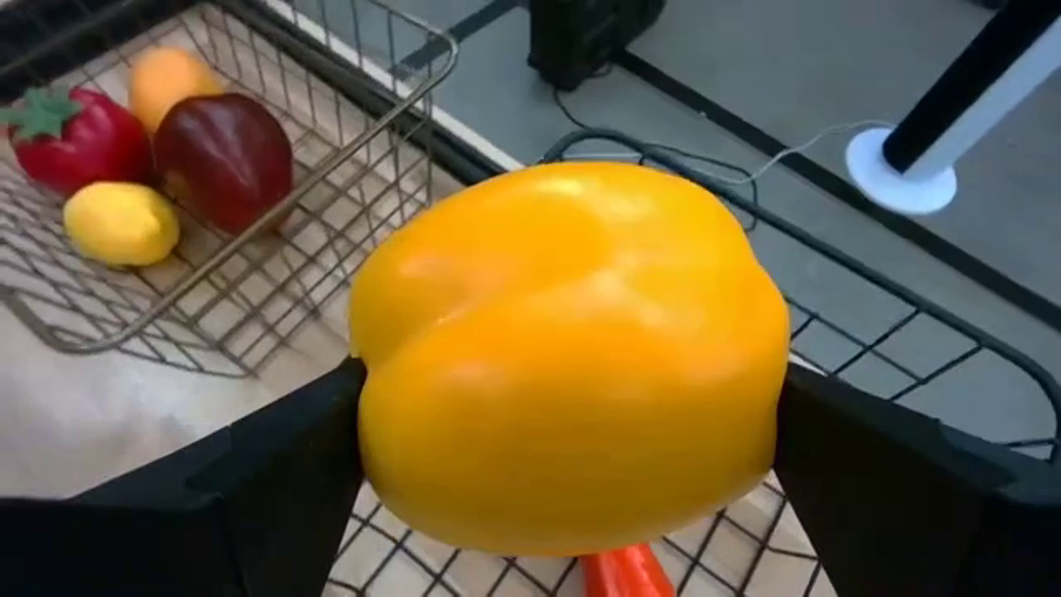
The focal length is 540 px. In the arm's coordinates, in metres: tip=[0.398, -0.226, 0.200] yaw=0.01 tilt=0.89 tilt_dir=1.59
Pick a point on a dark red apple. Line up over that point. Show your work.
Dark red apple: pixel (226, 158)
Spot straight below the gripper: (582, 387)
Error right in the picture ≈ -0.189 m
Error up in the picture ≈ 0.188 m
Picture right, in the arm's axes = (cos(yaw), sin(yaw)) = (cos(0.01), sin(0.01)) = (1.000, 0.010)
Picture up, in the arm's axes = (-sin(yaw), cos(yaw)) = (-0.010, 1.000)
Move = error right × picture right + error up × picture up = -0.189 × (1.000, 0.010) + 0.188 × (-0.010, 1.000) = (-0.191, 0.186) m
Goal = tip + move = (0.398, -0.226) + (-0.191, 0.186) = (0.207, -0.040) m
Distance to move = √((-0.191)² + 0.186²) = 0.267 m
Lined up before the move (within 0.02 m)? 0.267 ≥ 0.02, so no
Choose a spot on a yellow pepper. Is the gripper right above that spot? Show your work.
Yellow pepper: pixel (572, 357)
Spot straight below the gripper: (582, 387)
Error right in the picture ≈ -0.004 m
Error up in the picture ≈ -0.006 m (measured in the arm's xy plane; from this camera angle, the point appears above the landing spot)
Picture right, in the arm's axes = (cos(yaw), sin(yaw)) = (cos(0.01), sin(0.01)) = (1.000, 0.010)
Picture up, in the arm's axes = (-sin(yaw), cos(yaw)) = (-0.010, 1.000)
Move = error right × picture right + error up × picture up = -0.004 × (1.000, 0.010) + (-0.006) × (-0.010, 1.000) = (-0.004, -0.006) m
Goal = tip + move = (0.398, -0.226) + (-0.004, -0.006) = (0.394, -0.232) m
Distance to move = √((-0.004)² + (-0.006)²) = 0.007 m
Lined up (within 0.02 m)? 0.007 < 0.02, so yes
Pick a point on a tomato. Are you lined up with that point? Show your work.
Tomato: pixel (73, 133)
Spot straight below the gripper: (582, 387)
Error right in the picture ≈ -0.289 m
Error up in the picture ≈ 0.209 m
Picture right, in the arm's axes = (cos(yaw), sin(yaw)) = (cos(0.01), sin(0.01)) = (1.000, 0.010)
Picture up, in the arm's axes = (-sin(yaw), cos(yaw)) = (-0.010, 1.000)
Move = error right × picture right + error up × picture up = -0.289 × (1.000, 0.010) + 0.209 × (-0.010, 1.000) = (-0.291, 0.206) m
Goal = tip + move = (0.398, -0.226) + (-0.291, 0.206) = (0.107, -0.020) m
Distance to move = √((-0.291)² + 0.206²) = 0.357 m
Lined up (within 0.02 m)? 0.357 ≥ 0.02, so no
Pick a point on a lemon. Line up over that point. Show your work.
Lemon: pixel (118, 224)
Spot straight below the gripper: (582, 387)
Error right in the picture ≈ -0.253 m
Error up in the picture ≈ 0.155 m
Picture right, in the arm's axes = (cos(yaw), sin(yaw)) = (cos(0.01), sin(0.01)) = (1.000, 0.010)
Picture up, in the arm's axes = (-sin(yaw), cos(yaw)) = (-0.010, 1.000)
Move = error right × picture right + error up × picture up = -0.253 × (1.000, 0.010) + 0.155 × (-0.010, 1.000) = (-0.255, 0.152) m
Goal = tip + move = (0.398, -0.226) + (-0.255, 0.152) = (0.143, -0.074) m
Distance to move = √((-0.255)² + 0.152²) = 0.297 m
Lined up before the move (within 0.02 m)? 0.297 ≥ 0.02, so no
